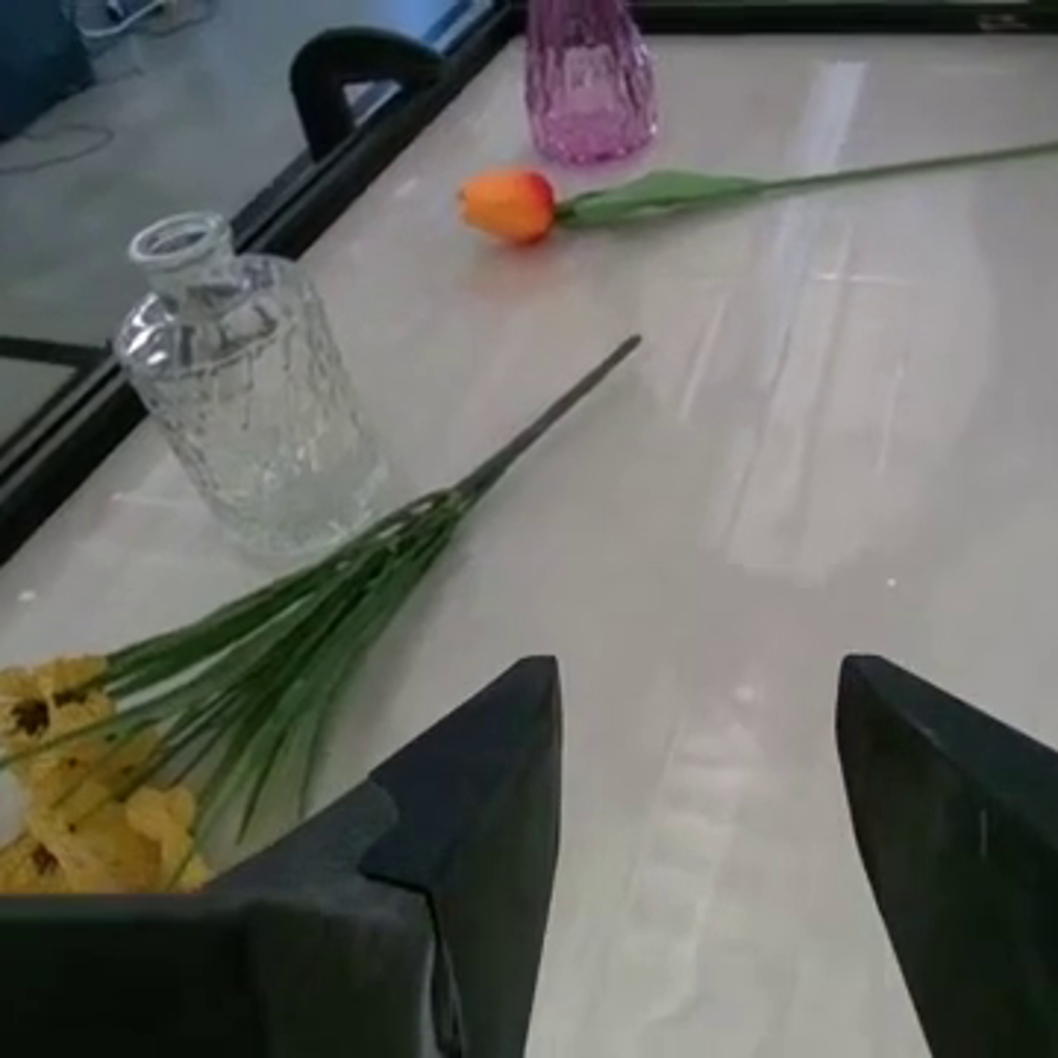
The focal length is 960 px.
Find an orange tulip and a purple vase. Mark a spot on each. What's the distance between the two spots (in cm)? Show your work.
Orange tulip: at (506, 195), depth ≈ 43.2 cm
Purple vase: at (586, 60), depth ≈ 46.8 cm
Difference across the image ≈ 8.8 cm
Depth difference = 46.8 - 43.2 = 3.6 cm
Distance = √(difference across the image² + depth difference²) = √(8.8² + 3.6²) = 9.5 cm
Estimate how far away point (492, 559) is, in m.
0.32
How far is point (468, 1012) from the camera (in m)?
0.07
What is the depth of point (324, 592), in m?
0.29
